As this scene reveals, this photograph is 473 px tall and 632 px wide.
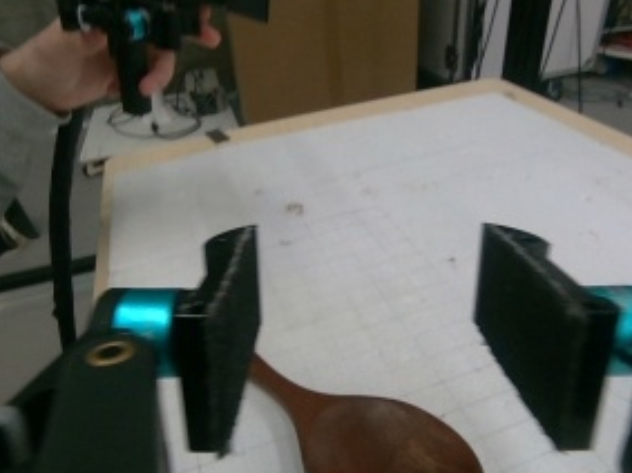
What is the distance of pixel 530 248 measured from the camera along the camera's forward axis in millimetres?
87

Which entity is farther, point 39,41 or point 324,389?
point 39,41

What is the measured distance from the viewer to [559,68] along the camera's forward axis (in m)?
2.345

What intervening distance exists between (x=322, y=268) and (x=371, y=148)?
22.2 cm

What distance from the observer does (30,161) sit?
407 millimetres

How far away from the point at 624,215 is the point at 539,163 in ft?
0.351

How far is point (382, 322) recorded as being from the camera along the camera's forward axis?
32.5 cm

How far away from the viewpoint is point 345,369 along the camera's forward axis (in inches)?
11.62

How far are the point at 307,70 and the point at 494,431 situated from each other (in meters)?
1.814

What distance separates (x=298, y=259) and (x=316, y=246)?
0.021 m

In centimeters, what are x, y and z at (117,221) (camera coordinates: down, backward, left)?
(-1.4, -46.8, 19.1)

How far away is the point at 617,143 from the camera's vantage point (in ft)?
1.671

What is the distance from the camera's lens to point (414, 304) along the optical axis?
336 mm

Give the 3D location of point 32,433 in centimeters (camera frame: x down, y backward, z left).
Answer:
(2.6, -6.4, 3.8)

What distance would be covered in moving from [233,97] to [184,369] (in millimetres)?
2319

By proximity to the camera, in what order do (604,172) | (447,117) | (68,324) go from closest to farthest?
(604,172) < (68,324) < (447,117)

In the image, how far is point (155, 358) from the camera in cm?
6.7

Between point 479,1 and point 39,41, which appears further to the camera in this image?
point 479,1

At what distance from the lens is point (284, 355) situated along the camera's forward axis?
0.309 meters

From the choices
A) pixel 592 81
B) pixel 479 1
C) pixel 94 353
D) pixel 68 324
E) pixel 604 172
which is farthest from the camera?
pixel 592 81

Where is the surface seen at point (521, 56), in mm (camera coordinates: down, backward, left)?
(-511, -1379, -585)

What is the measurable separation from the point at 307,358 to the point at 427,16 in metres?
2.176

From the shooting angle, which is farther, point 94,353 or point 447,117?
point 447,117
